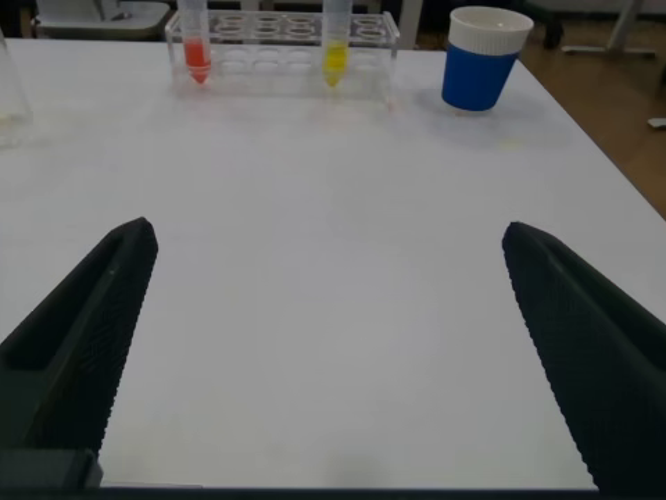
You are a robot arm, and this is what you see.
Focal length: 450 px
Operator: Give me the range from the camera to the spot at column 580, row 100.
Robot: 231 cm
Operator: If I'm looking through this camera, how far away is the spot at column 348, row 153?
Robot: 43 cm
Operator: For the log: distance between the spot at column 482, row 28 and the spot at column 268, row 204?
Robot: 26 cm
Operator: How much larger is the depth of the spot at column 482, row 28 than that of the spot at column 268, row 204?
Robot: 7 cm
